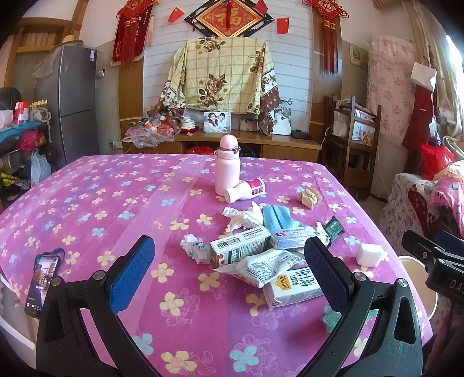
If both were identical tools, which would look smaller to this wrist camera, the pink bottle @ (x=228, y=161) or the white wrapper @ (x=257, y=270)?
the pink bottle
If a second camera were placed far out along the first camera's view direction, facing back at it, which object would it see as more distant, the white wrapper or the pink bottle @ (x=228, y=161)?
the white wrapper
